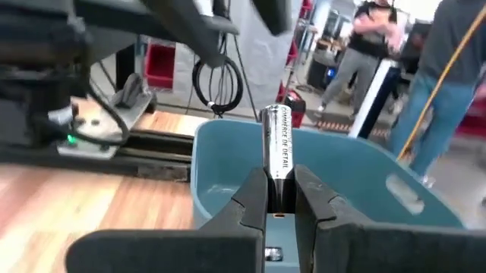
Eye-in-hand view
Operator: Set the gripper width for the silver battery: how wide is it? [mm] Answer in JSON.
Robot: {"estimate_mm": 13}
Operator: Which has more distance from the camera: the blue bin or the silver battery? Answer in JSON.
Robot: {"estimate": "blue bin"}
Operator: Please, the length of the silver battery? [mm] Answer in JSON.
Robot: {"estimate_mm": 49}
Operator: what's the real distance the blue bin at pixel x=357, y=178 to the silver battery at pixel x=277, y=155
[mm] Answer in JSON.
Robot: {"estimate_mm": 213}
